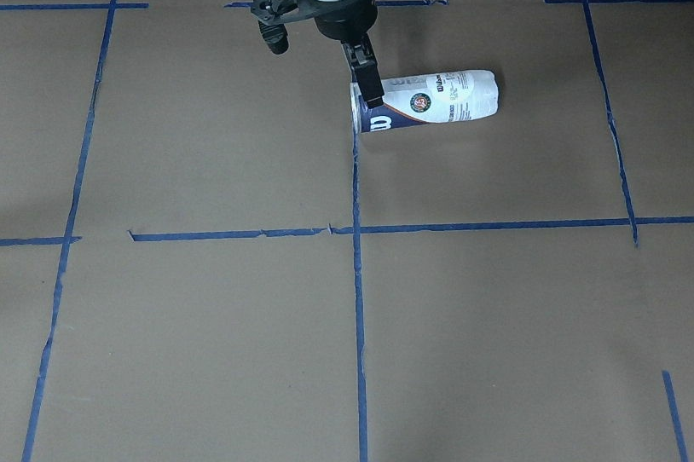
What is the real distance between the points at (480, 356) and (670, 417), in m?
0.25
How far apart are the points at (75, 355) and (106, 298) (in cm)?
7.5
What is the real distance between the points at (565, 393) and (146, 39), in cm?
81.4
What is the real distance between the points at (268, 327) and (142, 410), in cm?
17.7
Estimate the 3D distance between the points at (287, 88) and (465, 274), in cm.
39.3
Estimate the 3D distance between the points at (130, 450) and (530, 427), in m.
0.49
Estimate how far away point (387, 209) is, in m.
0.85
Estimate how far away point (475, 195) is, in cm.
86.2
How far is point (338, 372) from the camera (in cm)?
75.7
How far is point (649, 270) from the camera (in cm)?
82.7
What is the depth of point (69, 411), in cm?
72.5
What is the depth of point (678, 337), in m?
0.79
